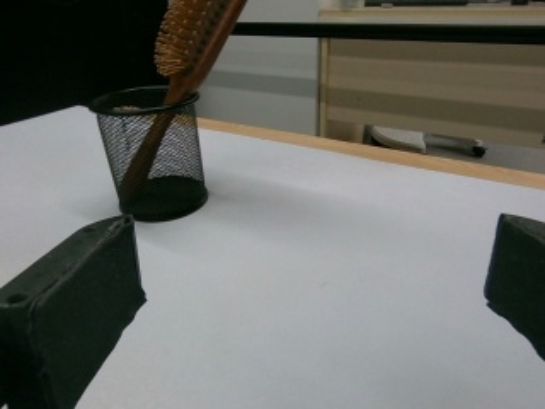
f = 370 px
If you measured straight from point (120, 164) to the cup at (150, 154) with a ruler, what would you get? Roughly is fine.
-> 3 cm
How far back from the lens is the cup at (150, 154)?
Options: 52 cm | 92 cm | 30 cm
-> 30 cm
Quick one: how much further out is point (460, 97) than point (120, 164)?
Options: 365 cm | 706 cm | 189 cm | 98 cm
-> 98 cm
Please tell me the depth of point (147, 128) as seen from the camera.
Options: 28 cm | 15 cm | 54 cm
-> 28 cm
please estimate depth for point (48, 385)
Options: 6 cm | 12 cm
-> 6 cm
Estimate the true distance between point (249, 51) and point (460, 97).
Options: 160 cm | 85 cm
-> 85 cm
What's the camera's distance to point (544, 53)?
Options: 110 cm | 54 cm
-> 110 cm
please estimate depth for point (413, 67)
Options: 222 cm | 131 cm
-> 131 cm
